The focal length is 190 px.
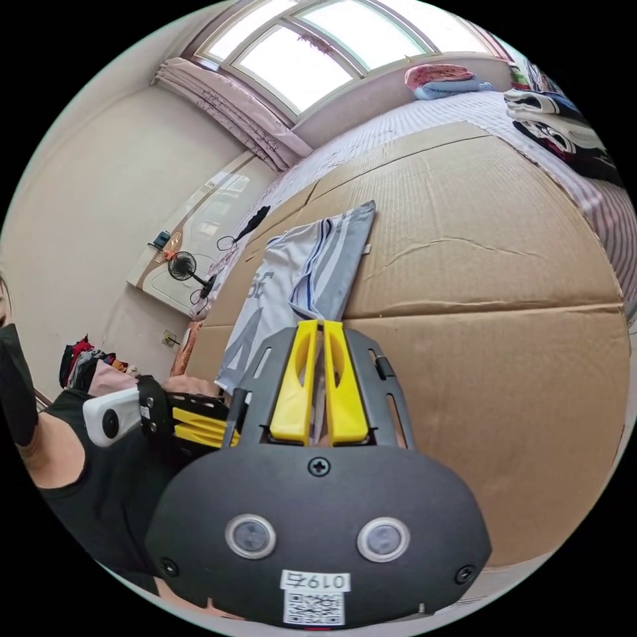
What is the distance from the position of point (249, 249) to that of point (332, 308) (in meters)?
1.03

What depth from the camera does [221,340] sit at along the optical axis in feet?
2.21

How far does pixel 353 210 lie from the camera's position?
441 millimetres

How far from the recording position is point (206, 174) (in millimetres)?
1714

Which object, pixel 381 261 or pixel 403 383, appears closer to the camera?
pixel 403 383

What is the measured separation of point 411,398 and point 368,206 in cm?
43.4

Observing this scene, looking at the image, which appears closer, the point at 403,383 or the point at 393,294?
the point at 403,383

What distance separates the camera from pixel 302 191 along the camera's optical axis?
3.224ft

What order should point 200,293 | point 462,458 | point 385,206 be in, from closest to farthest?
point 462,458, point 385,206, point 200,293

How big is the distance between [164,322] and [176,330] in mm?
153

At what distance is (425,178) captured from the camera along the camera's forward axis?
34.4 cm

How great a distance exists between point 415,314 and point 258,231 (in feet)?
4.17

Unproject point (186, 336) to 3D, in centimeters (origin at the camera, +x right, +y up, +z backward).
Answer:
(-120.4, -10.8, -140.9)

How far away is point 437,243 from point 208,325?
41.61 inches

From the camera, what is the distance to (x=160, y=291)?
4.512ft

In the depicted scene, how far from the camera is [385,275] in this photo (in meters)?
0.30

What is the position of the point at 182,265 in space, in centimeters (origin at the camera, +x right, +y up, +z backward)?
(-113.5, 47.5, -123.3)

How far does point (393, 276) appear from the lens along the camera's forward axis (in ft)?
0.95

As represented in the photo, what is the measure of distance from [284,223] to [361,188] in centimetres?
45.9

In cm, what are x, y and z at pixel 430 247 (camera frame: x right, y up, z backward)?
(18.2, 12.8, -26.4)

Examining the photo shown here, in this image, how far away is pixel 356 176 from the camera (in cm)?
60.3

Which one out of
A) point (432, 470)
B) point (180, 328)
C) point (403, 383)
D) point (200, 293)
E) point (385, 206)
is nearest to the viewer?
point (432, 470)

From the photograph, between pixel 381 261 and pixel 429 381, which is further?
pixel 381 261
